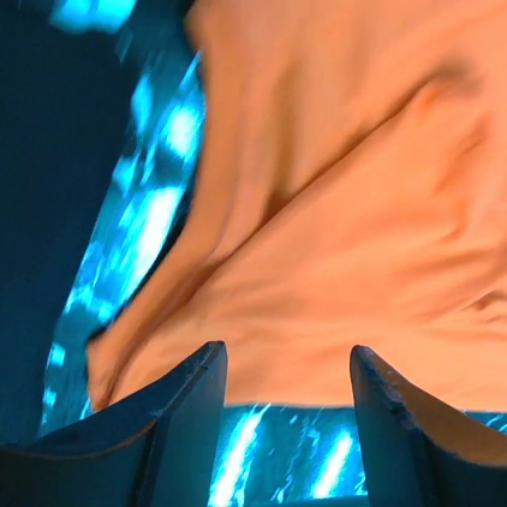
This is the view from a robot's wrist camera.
Estimate the distance from the fingertips to the orange cloth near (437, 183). Report lengths in m.
0.171 m

